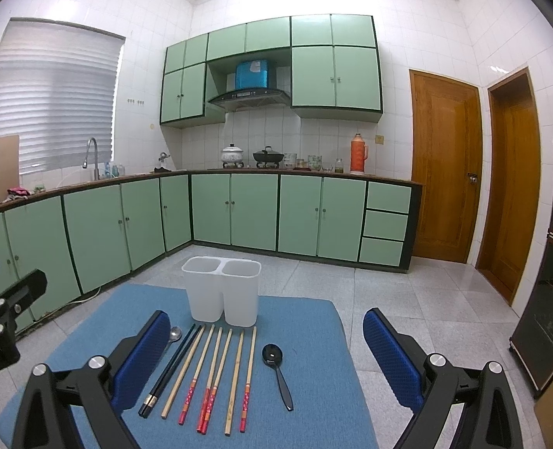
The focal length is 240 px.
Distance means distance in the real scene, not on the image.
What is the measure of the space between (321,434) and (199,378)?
0.208 metres

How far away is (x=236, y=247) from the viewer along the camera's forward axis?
2332 millimetres

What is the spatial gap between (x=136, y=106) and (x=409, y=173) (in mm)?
2941

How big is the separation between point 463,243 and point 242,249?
8.117 ft

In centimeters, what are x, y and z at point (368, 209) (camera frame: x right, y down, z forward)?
(75.6, -13.2, 185.9)

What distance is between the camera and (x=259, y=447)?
0.199 metres

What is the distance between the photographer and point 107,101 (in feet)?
5.383

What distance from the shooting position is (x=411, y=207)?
1.738m

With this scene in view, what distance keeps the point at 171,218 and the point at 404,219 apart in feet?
6.783

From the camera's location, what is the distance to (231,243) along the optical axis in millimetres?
2334

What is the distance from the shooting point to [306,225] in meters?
2.060

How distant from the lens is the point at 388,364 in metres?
0.081

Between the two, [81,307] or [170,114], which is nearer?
[81,307]

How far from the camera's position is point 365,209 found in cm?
186.8

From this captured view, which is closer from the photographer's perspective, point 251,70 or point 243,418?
point 243,418

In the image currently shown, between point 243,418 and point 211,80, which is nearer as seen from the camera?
point 243,418

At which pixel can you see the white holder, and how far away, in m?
[222,288], 0.435 m

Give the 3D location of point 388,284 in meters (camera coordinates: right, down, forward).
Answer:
(0.893, 0.460, 1.696)
